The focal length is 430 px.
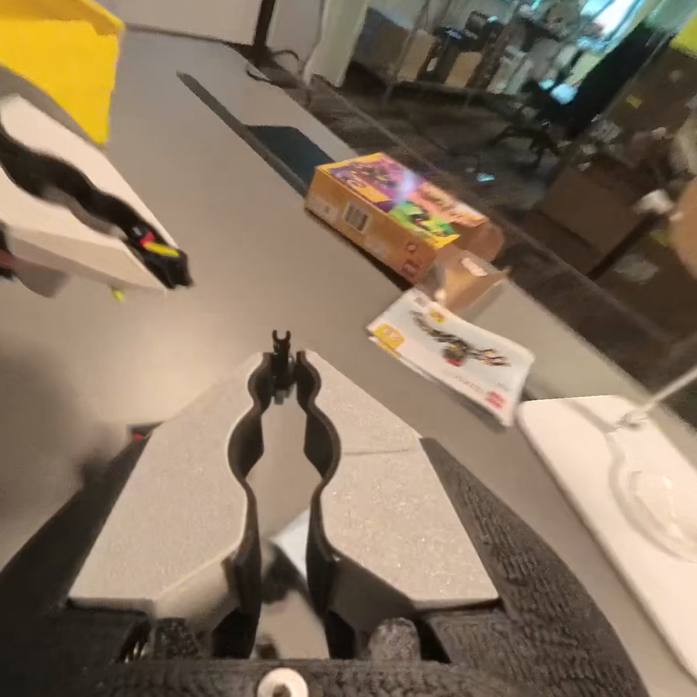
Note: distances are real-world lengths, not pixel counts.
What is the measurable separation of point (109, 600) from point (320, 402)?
63 millimetres

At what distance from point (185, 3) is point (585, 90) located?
2.744m

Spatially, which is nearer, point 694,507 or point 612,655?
point 612,655

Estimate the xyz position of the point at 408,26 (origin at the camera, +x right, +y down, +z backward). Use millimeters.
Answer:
(349, -2201, -3417)

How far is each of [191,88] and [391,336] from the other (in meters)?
0.472

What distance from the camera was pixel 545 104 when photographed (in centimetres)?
393.2

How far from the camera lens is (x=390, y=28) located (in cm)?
340.1

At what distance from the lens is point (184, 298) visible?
33.3cm

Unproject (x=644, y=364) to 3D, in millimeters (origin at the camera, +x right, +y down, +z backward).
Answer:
(1323, 109, -2243)

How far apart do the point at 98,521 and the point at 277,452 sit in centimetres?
20.7

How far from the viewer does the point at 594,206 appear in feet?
8.625

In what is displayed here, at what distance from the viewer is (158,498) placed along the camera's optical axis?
7.4 cm

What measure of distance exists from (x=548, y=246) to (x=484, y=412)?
2702 millimetres

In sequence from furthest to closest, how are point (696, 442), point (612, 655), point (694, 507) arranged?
point (696, 442) → point (694, 507) → point (612, 655)

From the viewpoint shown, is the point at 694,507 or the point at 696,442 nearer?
the point at 694,507

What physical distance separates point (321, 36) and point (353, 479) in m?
3.644

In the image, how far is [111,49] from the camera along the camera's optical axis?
14.98 inches

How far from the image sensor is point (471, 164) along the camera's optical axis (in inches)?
134.41

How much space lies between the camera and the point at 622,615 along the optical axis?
293mm

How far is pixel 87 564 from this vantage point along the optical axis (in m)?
0.060

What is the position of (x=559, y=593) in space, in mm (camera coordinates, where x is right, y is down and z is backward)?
(30, 37, -66)

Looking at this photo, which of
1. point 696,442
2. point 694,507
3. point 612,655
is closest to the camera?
point 612,655
